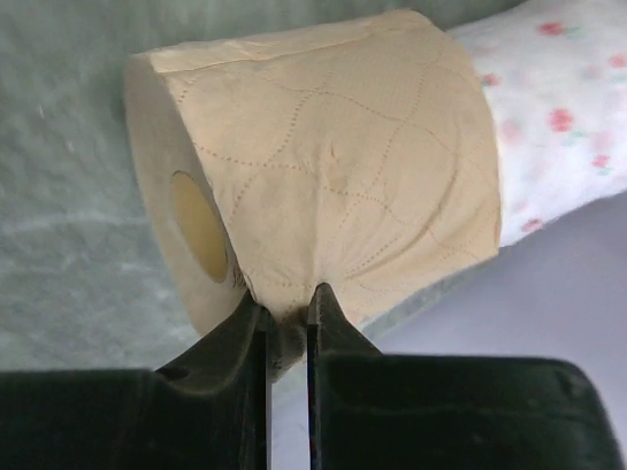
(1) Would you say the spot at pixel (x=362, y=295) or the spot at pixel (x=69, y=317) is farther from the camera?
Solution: the spot at pixel (x=69, y=317)
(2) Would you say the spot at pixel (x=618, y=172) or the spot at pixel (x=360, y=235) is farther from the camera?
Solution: the spot at pixel (x=618, y=172)
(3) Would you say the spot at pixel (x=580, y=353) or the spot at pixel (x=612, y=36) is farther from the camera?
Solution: the spot at pixel (x=580, y=353)
